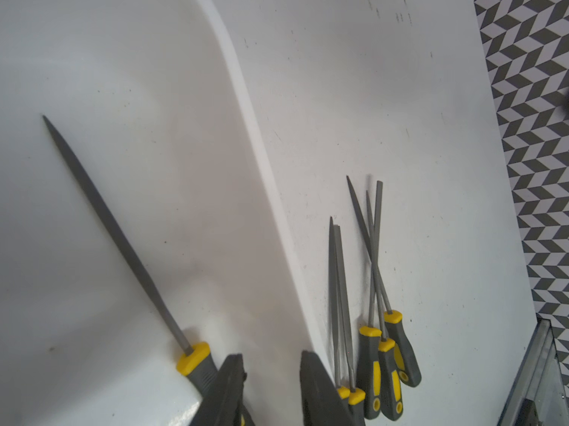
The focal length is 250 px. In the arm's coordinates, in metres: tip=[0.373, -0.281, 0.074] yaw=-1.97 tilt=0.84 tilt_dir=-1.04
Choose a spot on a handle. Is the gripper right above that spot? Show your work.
Handle: at (410, 376)
Spot straight below the gripper: (199, 322)
Offset right in the image ~ 0.192 m
Offset up in the image ~ -0.064 m
Image right, in the arm's axes = (cos(yaw), sin(yaw)) = (cos(-1.97), sin(-1.97)) = (-0.389, -0.921)
Image up, in the arm's axes = (-sin(yaw), cos(yaw)) = (0.921, -0.389)
Move = offset right * image right + offset up * image up = 0.192 * (-0.389, -0.921) + (-0.064) * (0.921, -0.389) = (-0.134, -0.152) m
New position = tip + move = (0.373, -0.281) + (-0.134, -0.152) = (0.239, -0.433) m
Length of the move = sqrt((-0.134)**2 + (-0.152)**2) = 0.203 m
Lined up (within 0.02 m)? 0.203 >= 0.02, so no
